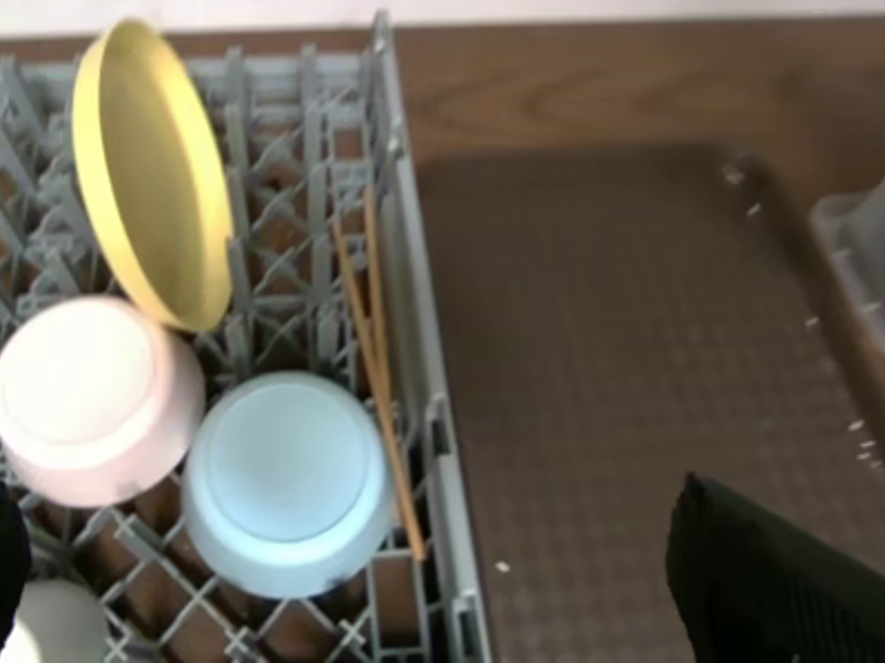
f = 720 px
The cup @ (x=96, y=378) closer than 30 inches to the fingertips?
A. Yes
B. No
Answer: A
Advance the TCP 20 inches along its approach direction: would it remain short of the light blue bowl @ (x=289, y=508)?
A. Yes
B. No
Answer: B
Is the light blue bowl on the left or right of the gripper as seen in the photo?
A. left
B. right
Answer: A
